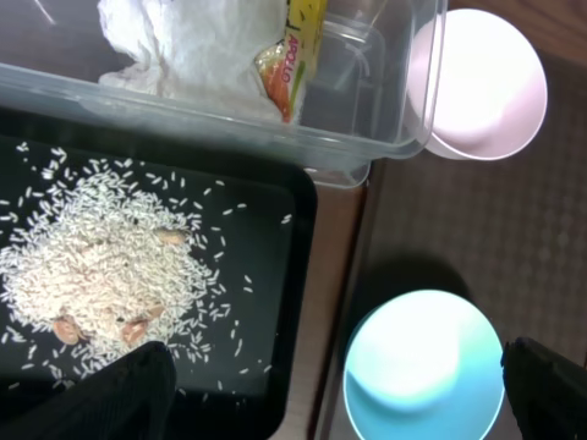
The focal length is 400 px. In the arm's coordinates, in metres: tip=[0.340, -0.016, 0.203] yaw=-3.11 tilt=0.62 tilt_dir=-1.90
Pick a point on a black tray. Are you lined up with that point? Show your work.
Black tray: at (239, 413)
Spot straight below the gripper: (265, 296)
Error right in the image ≈ -0.017 m
Error up in the image ≈ -0.083 m
Image right, in the arm's axes = (cos(yaw), sin(yaw)) = (cos(-3.11), sin(-3.11)) = (-1.000, -0.032)
Image up, in the arm's axes = (-sin(yaw), cos(yaw)) = (0.032, -1.000)
Move = error right * image right + error up * image up = -0.017 * (-1.000, -0.032) + (-0.083) * (0.032, -1.000) = (0.014, 0.084) m
New position = tip + move = (0.340, -0.016) + (0.014, 0.084) = (0.354, 0.068) m
Length of the move = sqrt(0.014^2 + 0.084^2) = 0.085 m
Lined up (within 0.02 m)? 0.085 >= 0.02, so no
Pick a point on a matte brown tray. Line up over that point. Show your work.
Matte brown tray: at (492, 231)
Spot straight below the gripper: (265, 296)
Error right in the image ≈ 0.194 m
Error up in the image ≈ 0.055 m
Image right, in the arm's axes = (cos(yaw), sin(yaw)) = (cos(-3.11), sin(-3.11)) = (-1.000, -0.032)
Image up, in the arm's axes = (-sin(yaw), cos(yaw)) = (0.032, -1.000)
Move = error right * image right + error up * image up = 0.194 * (-1.000, -0.032) + 0.055 * (0.032, -1.000) = (-0.192, -0.061) m
New position = tip + move = (0.340, -0.016) + (-0.192, -0.061) = (0.148, -0.077) m
Length of the move = sqrt((-0.192)^2 + (-0.061)^2) = 0.201 m
Already lined up (within 0.02 m)? 0.201 >= 0.02, so no
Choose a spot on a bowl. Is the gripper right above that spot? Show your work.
Bowl: at (423, 383)
Spot straight below the gripper: (265, 296)
Error right in the image ≈ 0.128 m
Error up in the image ≈ -0.070 m
Image right, in the arm's axes = (cos(yaw), sin(yaw)) = (cos(-3.11), sin(-3.11)) = (-1.000, -0.032)
Image up, in the arm's axes = (-sin(yaw), cos(yaw)) = (0.032, -1.000)
Move = error right * image right + error up * image up = 0.128 * (-1.000, -0.032) + (-0.070) * (0.032, -1.000) = (-0.130, 0.066) m
New position = tip + move = (0.340, -0.016) + (-0.130, 0.066) = (0.210, 0.050) m
Length of the move = sqrt((-0.130)^2 + 0.066^2) = 0.146 m
Lined up (within 0.02 m)? 0.146 >= 0.02, so no
